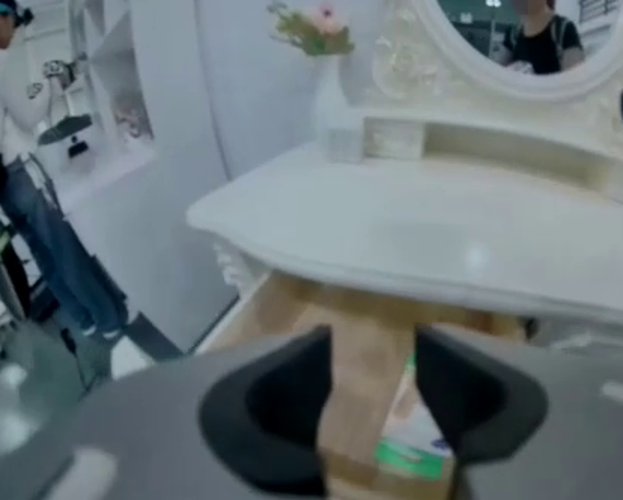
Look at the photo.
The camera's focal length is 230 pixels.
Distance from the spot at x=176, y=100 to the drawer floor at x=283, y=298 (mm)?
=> 786mm
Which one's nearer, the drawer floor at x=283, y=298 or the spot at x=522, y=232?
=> The spot at x=522, y=232
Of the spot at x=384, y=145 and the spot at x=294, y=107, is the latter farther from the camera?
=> Yes
